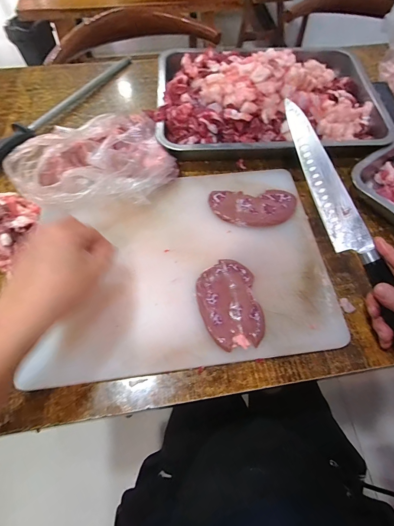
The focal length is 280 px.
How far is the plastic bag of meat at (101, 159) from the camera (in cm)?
41.4
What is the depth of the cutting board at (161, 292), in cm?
38.8
